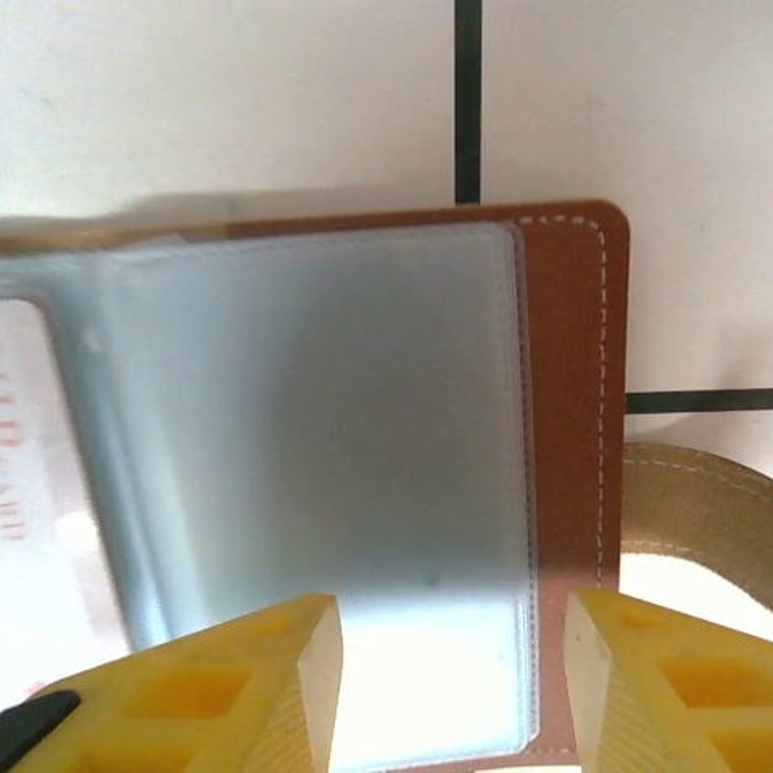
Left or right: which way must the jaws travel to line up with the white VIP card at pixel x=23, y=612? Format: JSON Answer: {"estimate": "left"}
